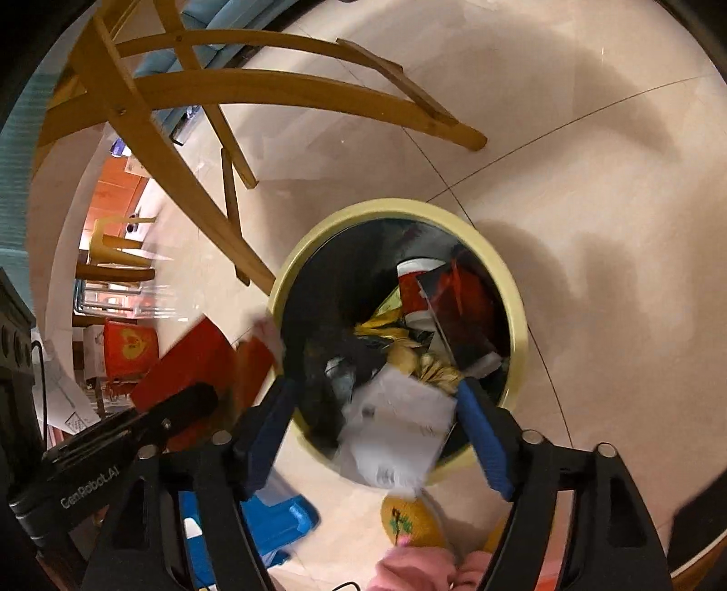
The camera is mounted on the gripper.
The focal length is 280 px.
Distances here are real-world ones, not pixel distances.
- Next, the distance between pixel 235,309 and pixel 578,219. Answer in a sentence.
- The distance separating pixel 235,309 and pixel 578,219 is roughly 33 inches.
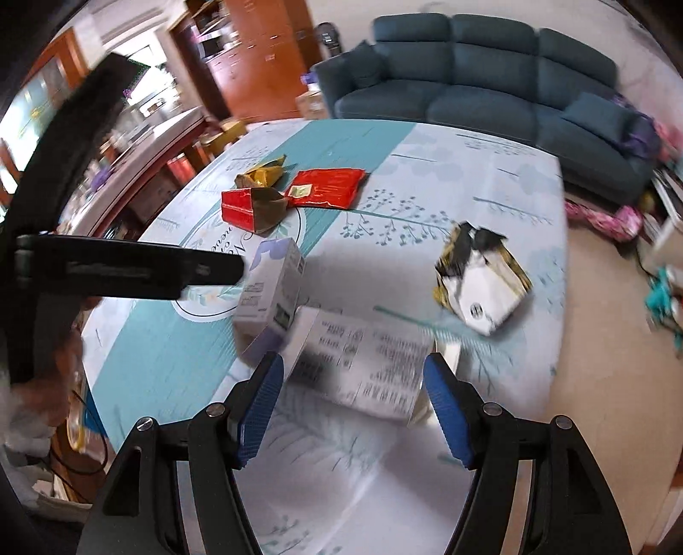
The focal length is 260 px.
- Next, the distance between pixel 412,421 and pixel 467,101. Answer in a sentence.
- The distance separating pixel 412,421 and pixel 467,101 is roughly 60 inches.
